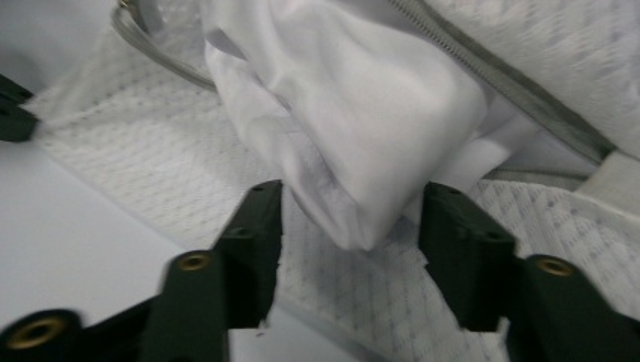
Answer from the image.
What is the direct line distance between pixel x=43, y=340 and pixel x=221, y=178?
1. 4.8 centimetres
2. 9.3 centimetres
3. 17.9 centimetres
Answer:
2.
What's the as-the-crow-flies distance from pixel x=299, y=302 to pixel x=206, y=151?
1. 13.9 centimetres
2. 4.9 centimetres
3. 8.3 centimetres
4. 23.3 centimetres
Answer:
3.
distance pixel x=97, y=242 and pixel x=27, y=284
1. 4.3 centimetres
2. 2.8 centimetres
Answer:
2.
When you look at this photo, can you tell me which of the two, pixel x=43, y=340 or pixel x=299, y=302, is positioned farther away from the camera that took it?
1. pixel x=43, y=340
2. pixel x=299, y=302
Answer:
2.
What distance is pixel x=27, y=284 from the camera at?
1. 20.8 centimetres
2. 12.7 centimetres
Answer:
2.
